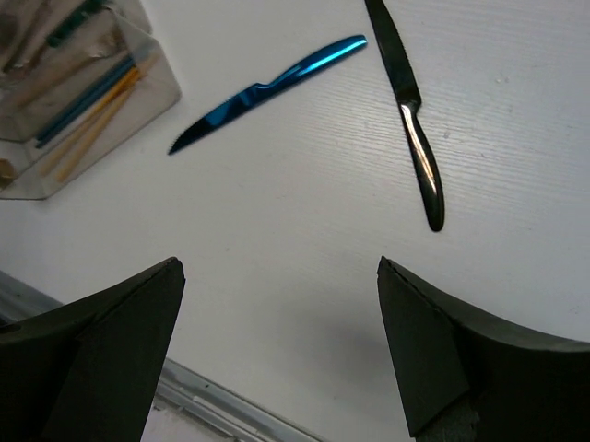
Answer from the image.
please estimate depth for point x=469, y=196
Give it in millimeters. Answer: 280 millimeters.
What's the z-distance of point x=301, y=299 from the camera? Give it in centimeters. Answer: 32.9 centimeters.
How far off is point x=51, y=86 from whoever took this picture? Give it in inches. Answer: 16.4 inches.
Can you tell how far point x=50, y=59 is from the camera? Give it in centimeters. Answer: 41.6 centimeters.
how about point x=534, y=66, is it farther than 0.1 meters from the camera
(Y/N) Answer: Y.
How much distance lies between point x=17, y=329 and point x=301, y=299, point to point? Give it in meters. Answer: 0.264 meters.
